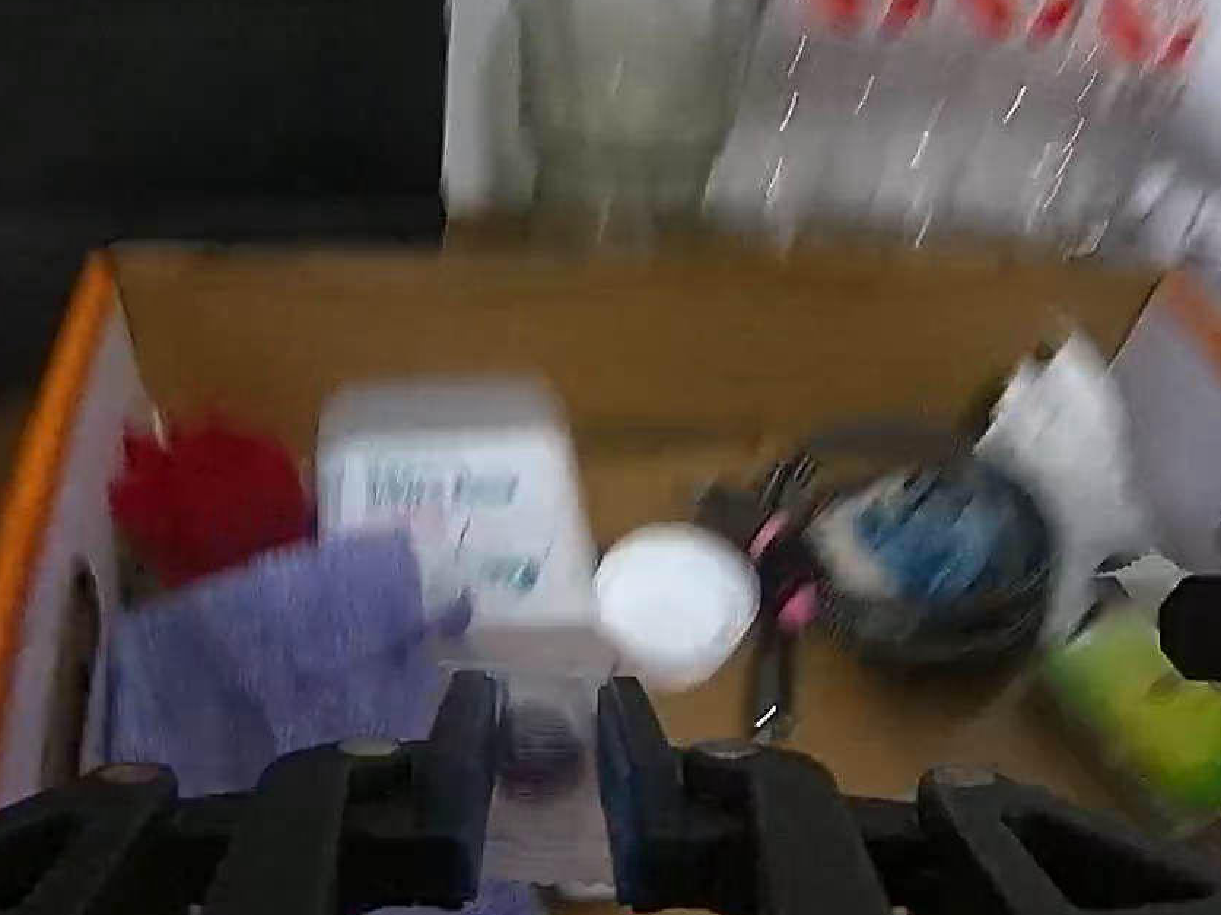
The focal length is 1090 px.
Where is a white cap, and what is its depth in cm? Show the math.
Pixel: (671, 590)
Opposite edges: (610, 549), (732, 651)
Apparent span = √((732 - 610)² + (651 - 549)²) = 159 px
Physical span ≈ 4.1 cm
Depth = focal length × physical span / apparent span = 1090 × 4.1 / 159 = 28.1 cm
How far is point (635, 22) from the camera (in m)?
0.38
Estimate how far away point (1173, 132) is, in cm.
39.3
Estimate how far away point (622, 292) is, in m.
0.29
